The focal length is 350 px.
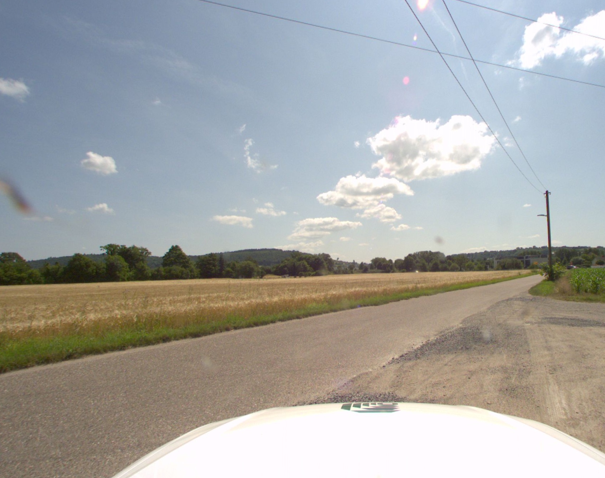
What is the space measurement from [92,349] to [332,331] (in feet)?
15.2

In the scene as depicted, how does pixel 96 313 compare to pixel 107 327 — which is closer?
pixel 107 327

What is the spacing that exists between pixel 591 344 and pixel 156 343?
338 inches

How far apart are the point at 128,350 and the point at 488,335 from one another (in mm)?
7229

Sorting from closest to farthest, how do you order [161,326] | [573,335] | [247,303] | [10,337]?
[573,335], [10,337], [161,326], [247,303]

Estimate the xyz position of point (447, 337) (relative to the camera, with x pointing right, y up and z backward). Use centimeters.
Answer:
(312, -208, -690)

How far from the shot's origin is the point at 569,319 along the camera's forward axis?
8.27 metres

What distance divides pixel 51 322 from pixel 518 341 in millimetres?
9664

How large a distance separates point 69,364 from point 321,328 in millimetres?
4904

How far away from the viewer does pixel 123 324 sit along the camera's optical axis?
30.5 feet

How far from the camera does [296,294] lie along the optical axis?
51.2ft

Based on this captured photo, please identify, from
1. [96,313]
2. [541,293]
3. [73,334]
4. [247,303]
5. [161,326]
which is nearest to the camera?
[73,334]

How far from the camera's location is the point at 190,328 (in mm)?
8683

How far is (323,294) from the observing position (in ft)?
49.0

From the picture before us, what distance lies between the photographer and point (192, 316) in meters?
10.4

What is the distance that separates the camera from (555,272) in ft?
89.7

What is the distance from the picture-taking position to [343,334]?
7776 mm

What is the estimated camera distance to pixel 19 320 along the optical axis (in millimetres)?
9251

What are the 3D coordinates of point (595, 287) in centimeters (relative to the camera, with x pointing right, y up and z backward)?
(1480, -235, -1509)

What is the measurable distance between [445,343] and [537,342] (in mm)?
1739

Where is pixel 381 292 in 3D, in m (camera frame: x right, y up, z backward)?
(4.25, -2.78, -17.80)

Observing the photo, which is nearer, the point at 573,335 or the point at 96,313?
the point at 573,335

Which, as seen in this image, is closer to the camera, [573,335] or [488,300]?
[573,335]
